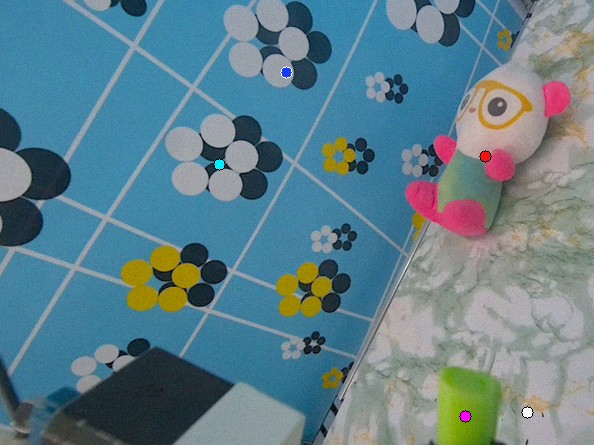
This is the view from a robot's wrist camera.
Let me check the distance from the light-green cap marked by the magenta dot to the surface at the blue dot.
52.5 centimeters
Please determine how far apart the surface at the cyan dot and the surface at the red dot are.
30.7 centimeters
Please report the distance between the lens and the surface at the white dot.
32.9 centimeters
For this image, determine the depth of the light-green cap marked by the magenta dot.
7.6 centimeters
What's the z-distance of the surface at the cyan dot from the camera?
56.3 centimeters
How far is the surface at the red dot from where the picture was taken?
42.6 centimeters
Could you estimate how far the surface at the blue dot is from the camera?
55.9 centimeters
